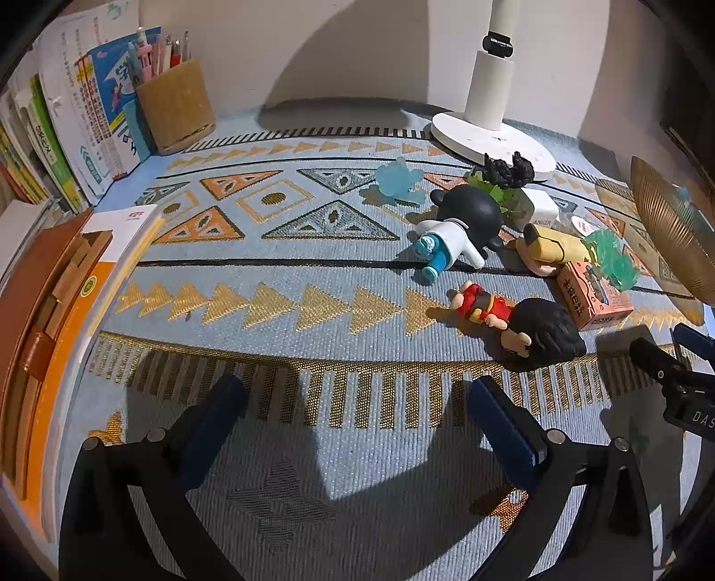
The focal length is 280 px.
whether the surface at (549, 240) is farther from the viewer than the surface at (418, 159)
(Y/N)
N.
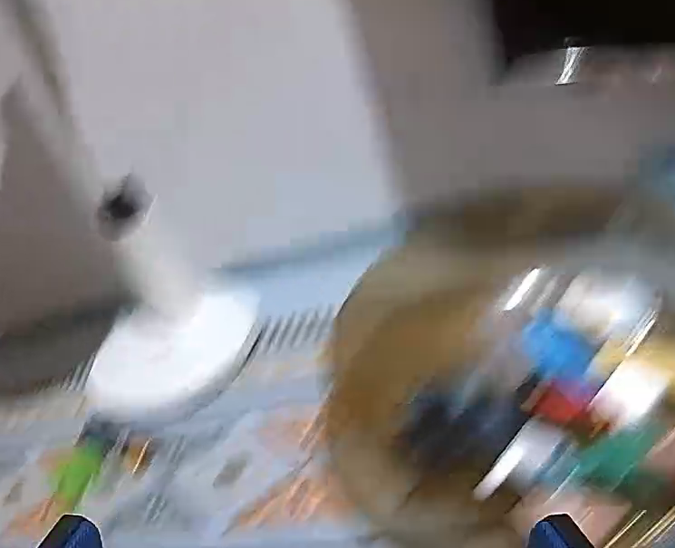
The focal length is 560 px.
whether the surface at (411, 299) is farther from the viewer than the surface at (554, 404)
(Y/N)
Y.
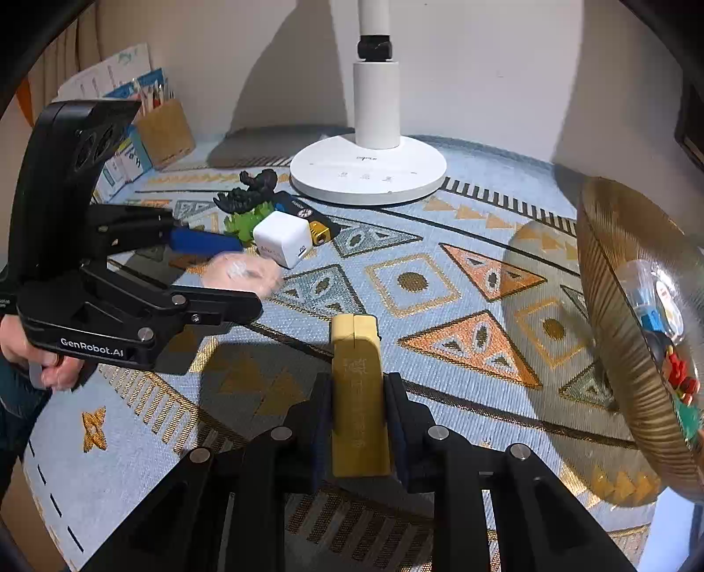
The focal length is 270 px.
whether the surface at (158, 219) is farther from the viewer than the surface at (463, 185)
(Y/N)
N.
